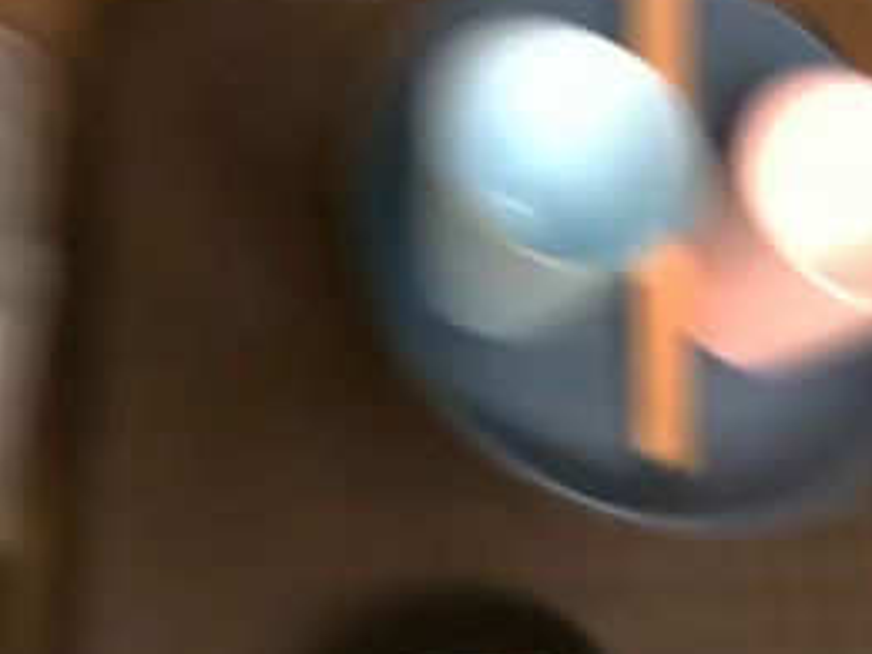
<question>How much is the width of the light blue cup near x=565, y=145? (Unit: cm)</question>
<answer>8.4 centimeters, roughly.</answer>
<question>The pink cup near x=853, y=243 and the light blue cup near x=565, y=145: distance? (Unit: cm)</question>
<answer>Roughly 9.8 centimeters in a straight line.</answer>
